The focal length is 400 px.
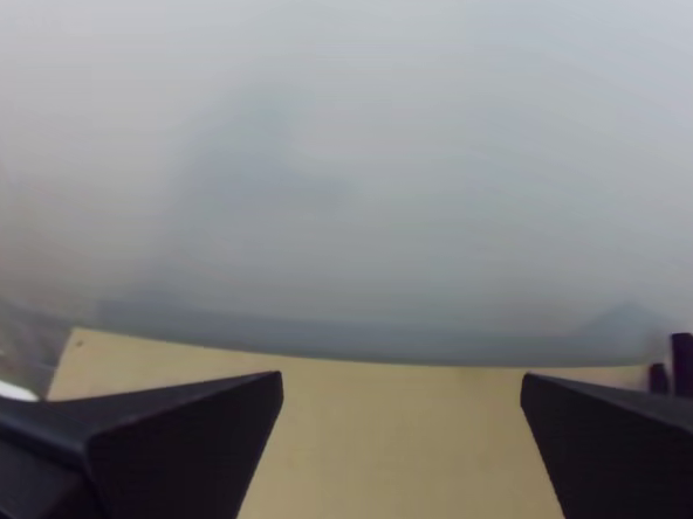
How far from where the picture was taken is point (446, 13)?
1.139 feet

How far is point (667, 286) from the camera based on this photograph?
1.963ft

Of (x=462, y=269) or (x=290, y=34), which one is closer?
(x=290, y=34)

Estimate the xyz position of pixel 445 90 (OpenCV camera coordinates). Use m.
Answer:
(0.103, -0.187, 0.407)

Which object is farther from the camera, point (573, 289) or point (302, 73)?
point (573, 289)

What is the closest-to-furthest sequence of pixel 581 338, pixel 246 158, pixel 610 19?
pixel 610 19 → pixel 246 158 → pixel 581 338

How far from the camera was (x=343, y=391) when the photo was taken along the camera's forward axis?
502 millimetres

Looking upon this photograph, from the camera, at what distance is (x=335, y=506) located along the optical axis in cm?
38.8

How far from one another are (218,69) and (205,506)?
0.437 meters

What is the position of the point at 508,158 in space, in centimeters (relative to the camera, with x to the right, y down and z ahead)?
(19.7, -12.8, 46.0)

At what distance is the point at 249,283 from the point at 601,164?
1.776ft

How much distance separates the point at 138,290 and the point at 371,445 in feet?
1.547

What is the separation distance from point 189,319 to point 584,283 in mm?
698

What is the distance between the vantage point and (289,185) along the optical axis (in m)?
0.502

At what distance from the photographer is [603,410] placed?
6.2cm

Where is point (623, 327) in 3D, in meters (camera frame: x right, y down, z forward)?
(0.567, 0.137, 0.683)

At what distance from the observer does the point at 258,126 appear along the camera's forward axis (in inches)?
17.63

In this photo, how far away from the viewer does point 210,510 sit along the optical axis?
0.222 ft

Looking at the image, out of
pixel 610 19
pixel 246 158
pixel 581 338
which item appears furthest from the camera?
pixel 581 338

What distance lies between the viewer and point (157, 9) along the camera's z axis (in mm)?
346

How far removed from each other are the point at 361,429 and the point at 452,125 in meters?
0.379

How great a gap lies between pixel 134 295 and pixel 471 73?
630 millimetres

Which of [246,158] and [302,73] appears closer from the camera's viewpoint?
[302,73]
